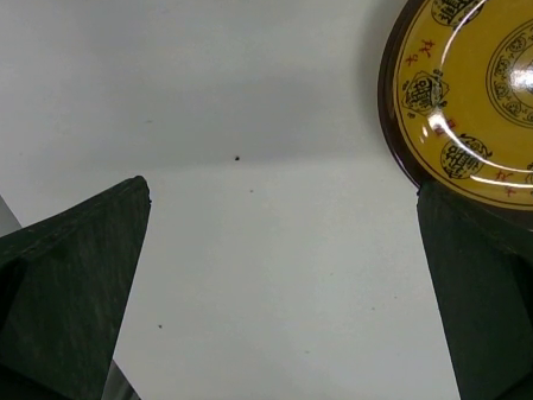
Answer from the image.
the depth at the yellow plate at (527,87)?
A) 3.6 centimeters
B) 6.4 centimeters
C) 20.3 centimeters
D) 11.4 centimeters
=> C
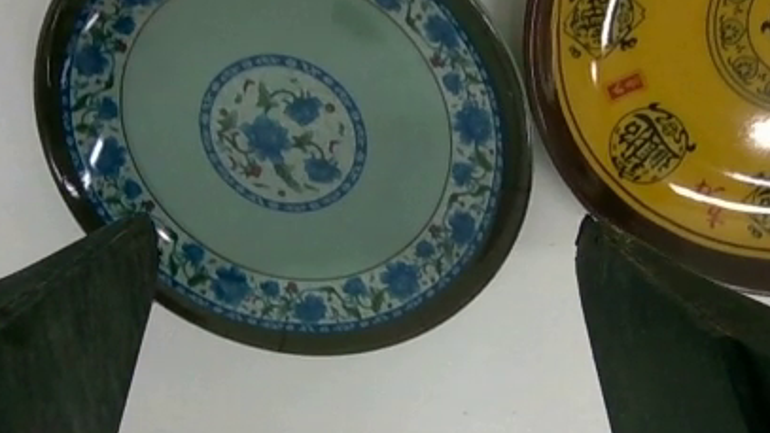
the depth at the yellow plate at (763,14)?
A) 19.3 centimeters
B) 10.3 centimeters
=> A
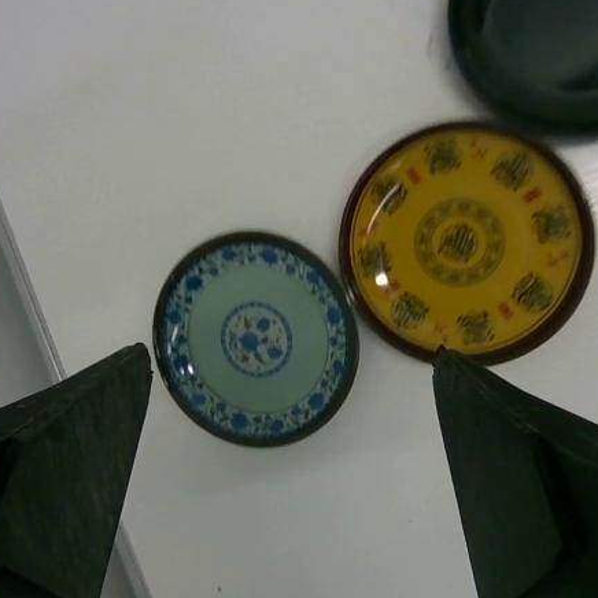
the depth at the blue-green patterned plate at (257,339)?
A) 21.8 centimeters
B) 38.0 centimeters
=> B
